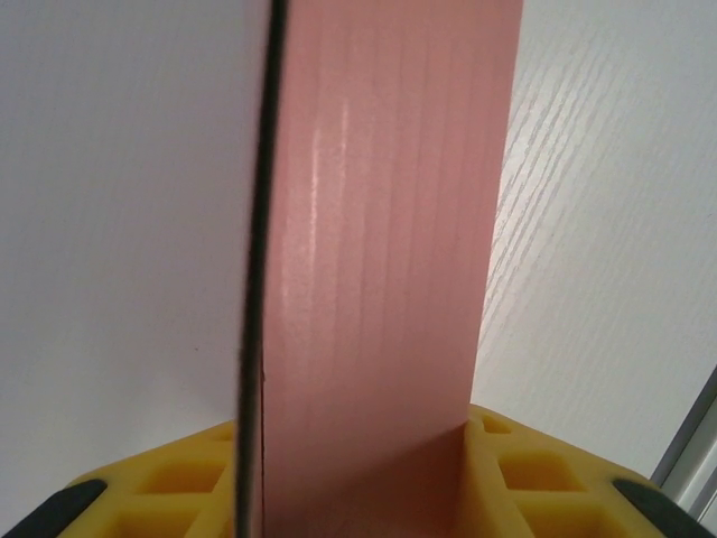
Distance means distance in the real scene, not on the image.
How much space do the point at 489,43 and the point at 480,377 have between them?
0.148 m

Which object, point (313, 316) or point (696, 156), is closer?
point (313, 316)

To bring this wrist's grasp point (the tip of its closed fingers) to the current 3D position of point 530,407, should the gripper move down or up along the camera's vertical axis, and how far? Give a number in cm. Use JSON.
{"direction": "down", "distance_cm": 2.6}

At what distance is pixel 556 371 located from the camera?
189 mm

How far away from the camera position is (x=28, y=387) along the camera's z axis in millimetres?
164

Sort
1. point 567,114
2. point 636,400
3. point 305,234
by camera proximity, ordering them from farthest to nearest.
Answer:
point 636,400, point 567,114, point 305,234

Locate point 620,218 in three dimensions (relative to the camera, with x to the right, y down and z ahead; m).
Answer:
(0.108, -0.021, 0.177)

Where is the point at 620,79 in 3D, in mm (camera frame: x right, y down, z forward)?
(101, -72, 165)

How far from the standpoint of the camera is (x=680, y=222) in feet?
0.596

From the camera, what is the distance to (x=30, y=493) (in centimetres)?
17.3

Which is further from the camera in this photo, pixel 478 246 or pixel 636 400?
pixel 636 400

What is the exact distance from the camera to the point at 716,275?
19.0 centimetres

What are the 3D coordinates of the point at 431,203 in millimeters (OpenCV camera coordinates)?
(12, -10, 66)

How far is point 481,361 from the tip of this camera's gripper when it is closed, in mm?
103

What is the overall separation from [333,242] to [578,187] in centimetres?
14.5

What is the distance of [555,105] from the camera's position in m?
0.164

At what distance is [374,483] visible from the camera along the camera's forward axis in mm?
73

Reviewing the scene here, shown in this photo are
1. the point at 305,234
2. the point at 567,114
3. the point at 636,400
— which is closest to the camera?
the point at 305,234

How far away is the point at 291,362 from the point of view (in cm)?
6.5

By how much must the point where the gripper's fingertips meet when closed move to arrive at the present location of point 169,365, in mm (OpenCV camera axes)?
(-74, 3, 77)

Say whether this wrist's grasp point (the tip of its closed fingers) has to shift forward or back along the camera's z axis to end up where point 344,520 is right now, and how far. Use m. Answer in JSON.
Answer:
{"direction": "back", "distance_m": 0.021}

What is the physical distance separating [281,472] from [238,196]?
11.4cm

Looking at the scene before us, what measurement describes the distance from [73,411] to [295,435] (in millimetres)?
145

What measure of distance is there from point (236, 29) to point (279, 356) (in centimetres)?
13.1

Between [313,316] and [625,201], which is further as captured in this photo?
[625,201]

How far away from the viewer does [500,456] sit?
2.78 inches

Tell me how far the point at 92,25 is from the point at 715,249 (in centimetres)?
25.6
